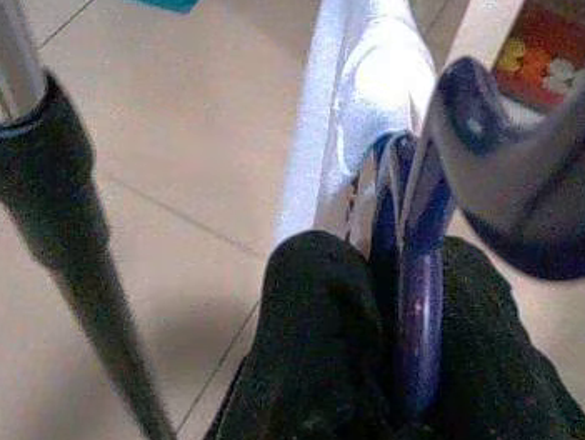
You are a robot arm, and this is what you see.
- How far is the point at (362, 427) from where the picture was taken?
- 6 centimetres.
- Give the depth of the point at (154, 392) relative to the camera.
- 42 centimetres.
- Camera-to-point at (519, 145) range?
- 6 centimetres.
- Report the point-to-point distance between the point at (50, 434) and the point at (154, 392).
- 50 centimetres.
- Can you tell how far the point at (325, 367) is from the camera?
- 6 centimetres.
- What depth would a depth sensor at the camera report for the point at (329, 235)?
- 8 centimetres.
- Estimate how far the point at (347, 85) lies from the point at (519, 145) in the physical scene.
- 8 centimetres.
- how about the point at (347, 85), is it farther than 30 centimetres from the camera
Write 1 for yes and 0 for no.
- 0
